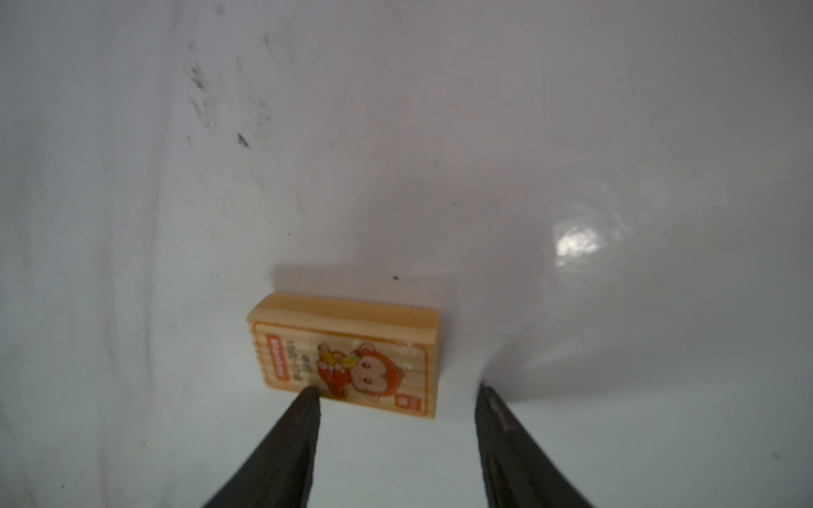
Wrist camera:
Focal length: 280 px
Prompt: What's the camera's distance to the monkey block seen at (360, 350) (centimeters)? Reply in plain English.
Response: The camera sees the monkey block seen at (360, 350) at a depth of 8.3 centimeters.

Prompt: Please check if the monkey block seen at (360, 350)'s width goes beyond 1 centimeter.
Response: Yep

